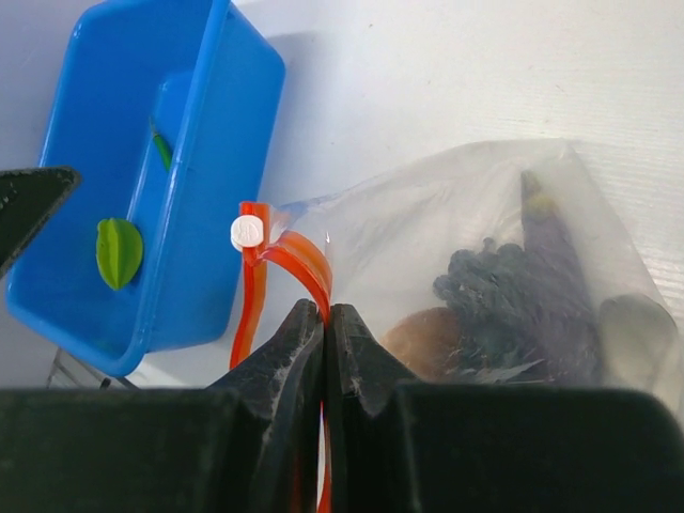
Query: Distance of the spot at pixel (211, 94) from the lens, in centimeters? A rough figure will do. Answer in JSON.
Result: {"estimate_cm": 42}
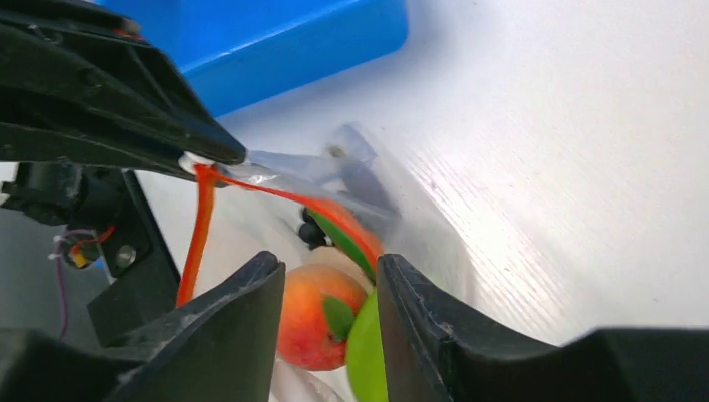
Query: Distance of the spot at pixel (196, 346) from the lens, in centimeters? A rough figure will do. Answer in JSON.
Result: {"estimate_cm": 7}
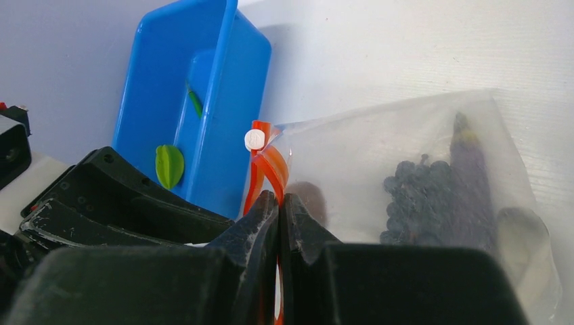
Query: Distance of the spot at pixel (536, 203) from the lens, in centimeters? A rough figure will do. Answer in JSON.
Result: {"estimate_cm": 27}
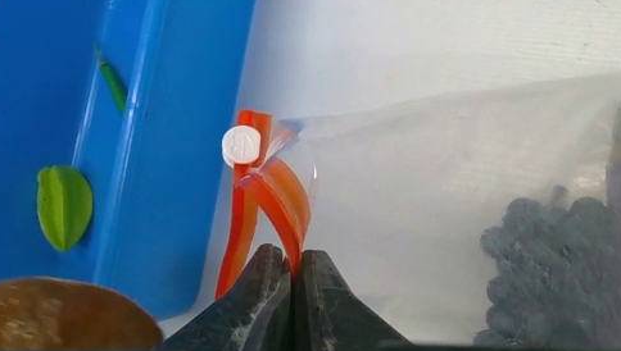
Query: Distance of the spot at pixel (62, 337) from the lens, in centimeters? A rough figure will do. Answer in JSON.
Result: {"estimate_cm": 15}
